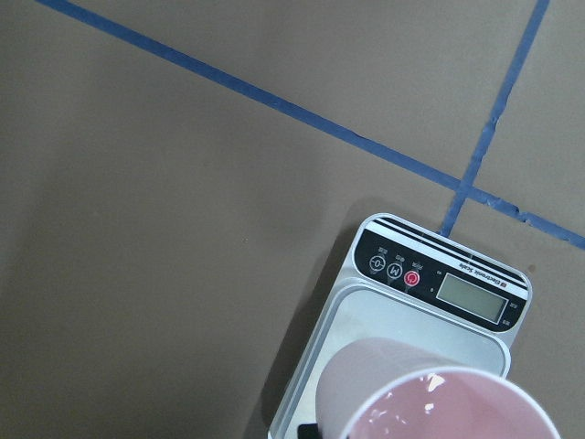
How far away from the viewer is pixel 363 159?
1.125 ft

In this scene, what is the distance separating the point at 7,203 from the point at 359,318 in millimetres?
285

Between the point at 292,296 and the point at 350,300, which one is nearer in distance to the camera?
the point at 350,300

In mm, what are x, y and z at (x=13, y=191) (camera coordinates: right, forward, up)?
(-218, 329, 24)

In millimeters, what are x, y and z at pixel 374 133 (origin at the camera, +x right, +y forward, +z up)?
(65, 342, 72)

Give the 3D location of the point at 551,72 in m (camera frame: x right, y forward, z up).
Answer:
(0.212, 0.347, 0.122)

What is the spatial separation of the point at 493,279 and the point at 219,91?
259 millimetres

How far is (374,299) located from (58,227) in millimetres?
249

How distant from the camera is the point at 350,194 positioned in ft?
1.126

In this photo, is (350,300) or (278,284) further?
(278,284)

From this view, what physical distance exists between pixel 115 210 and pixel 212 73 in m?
0.132

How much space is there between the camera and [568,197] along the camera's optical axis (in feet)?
1.156

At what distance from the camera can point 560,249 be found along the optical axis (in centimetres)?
35.4

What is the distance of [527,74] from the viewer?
346 millimetres

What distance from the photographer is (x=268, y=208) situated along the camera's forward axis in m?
0.340

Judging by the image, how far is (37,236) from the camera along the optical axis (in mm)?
332

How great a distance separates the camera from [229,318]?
1.123 ft

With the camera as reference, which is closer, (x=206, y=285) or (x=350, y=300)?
(x=350, y=300)

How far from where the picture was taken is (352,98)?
13.40 inches

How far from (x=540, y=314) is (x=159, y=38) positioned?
382mm

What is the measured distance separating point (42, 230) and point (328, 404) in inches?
10.39
